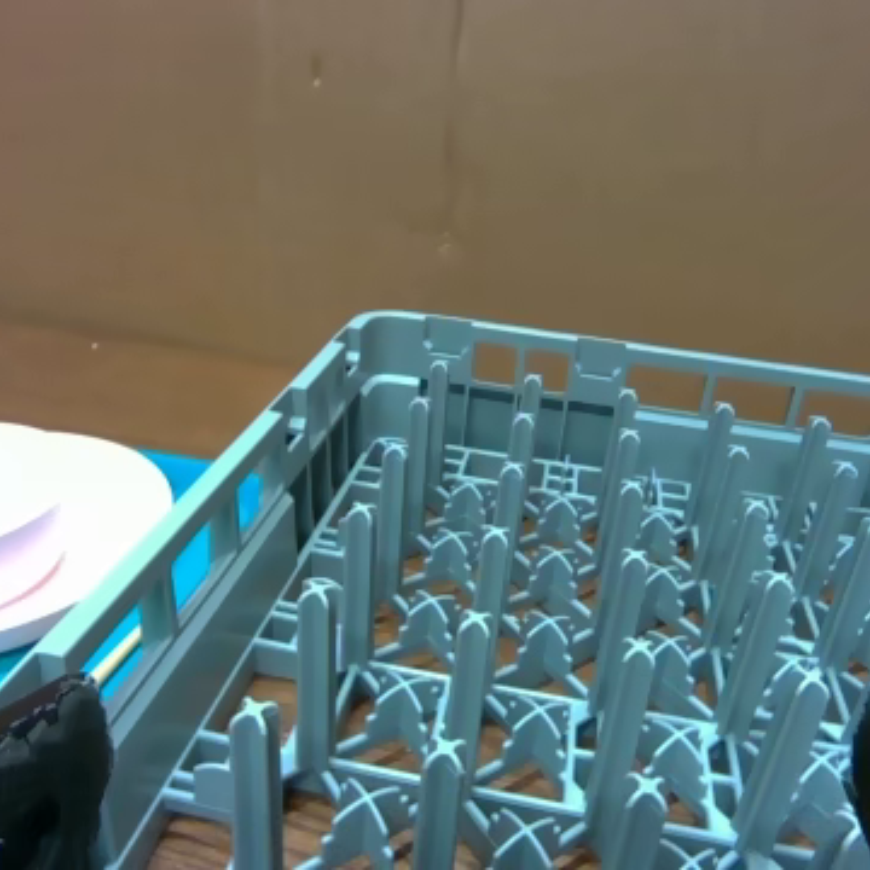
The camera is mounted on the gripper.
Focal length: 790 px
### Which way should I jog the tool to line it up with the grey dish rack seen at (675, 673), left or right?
right

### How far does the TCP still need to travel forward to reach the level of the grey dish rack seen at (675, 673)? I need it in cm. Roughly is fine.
19

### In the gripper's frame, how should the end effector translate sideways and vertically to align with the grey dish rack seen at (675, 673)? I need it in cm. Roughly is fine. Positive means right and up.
[8, -16]

